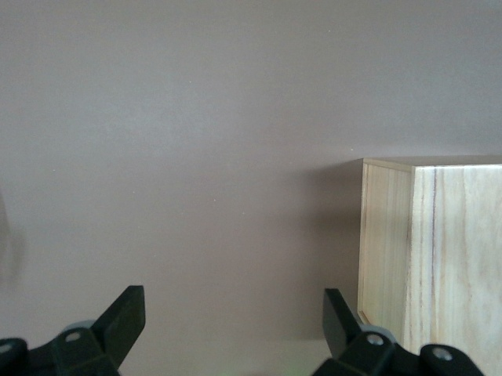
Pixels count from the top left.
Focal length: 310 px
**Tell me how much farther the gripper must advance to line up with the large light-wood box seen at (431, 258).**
Approx. 10.5 inches.

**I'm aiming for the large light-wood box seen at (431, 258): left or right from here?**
Looks like right.

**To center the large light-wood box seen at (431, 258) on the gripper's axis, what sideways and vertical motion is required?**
The gripper should go 10.5 inches to the right and 2.3 inches down.

